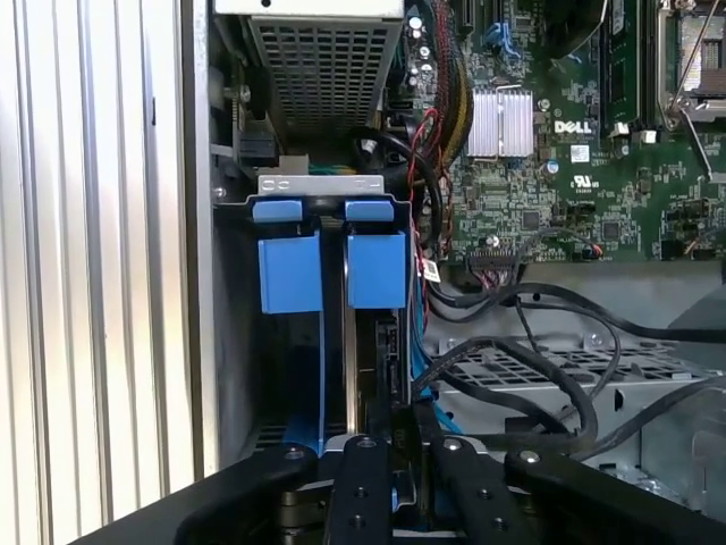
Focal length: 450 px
The 3D distance between pixel <284, 181> and the disk at pixel <377, 278> comes to 4.7cm.
Measured from the camera, the disk at pixel <377, 278> is 15.7cm away.
From the lens, pixel <649, 279> is about 32.7cm away.
The image puts pixel <251, 361> at a depth of 22.1cm.
Pixel <284, 181> lies at roughly 15.6cm from the camera.
The distance between the lens and pixel <483, 458> is 10.1cm.
The nearer to the camera, of pixel <579, 350> and pixel <334, 510>, is pixel <334, 510>.
